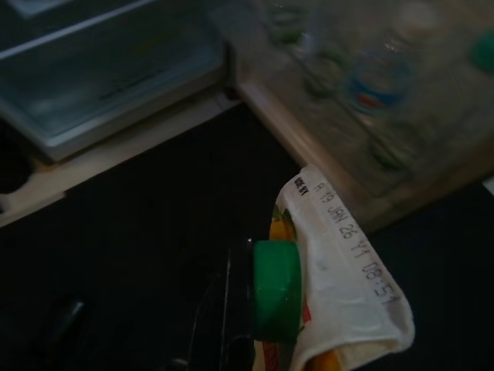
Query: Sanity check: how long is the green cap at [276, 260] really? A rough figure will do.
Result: 26 mm.
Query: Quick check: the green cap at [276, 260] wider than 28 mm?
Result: No.
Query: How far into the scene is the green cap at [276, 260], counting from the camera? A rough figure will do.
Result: 87 mm.
